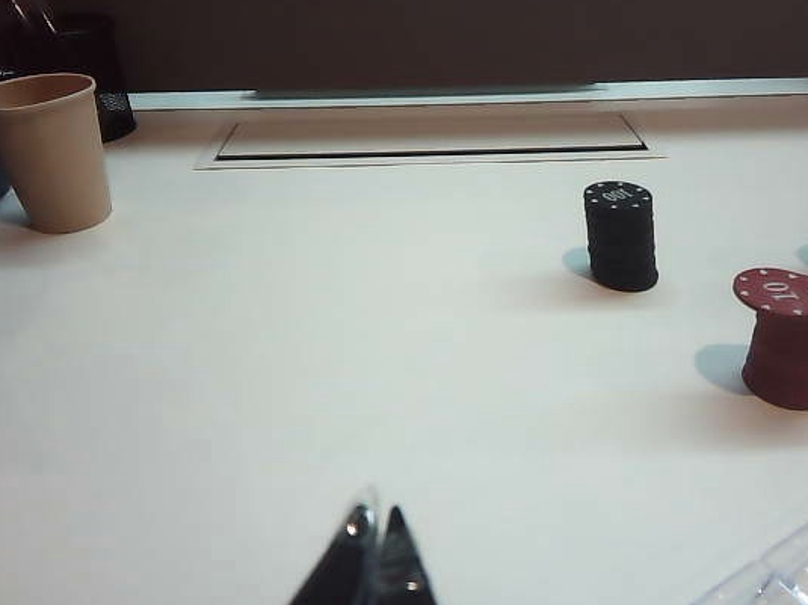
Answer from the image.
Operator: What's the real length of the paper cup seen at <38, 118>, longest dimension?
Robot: approximately 0.112m
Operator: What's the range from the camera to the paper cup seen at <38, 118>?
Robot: approximately 0.435m
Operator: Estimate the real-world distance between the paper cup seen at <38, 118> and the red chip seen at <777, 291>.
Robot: approximately 0.437m
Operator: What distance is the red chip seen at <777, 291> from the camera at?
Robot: approximately 0.311m
